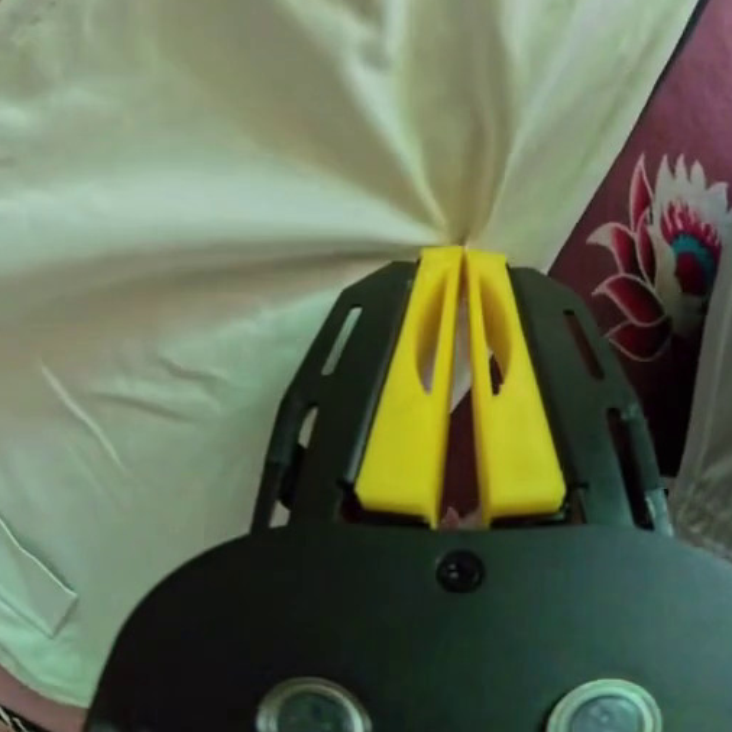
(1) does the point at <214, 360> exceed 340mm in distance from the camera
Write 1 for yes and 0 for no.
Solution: 0
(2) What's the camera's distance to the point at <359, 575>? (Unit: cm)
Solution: 5.7cm.
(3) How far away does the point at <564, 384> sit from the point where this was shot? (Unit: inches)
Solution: 3.0in.
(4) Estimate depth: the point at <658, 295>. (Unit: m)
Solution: 0.202m.
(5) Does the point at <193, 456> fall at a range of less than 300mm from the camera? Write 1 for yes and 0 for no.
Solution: 1
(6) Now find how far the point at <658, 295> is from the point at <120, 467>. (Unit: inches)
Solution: 12.1in.
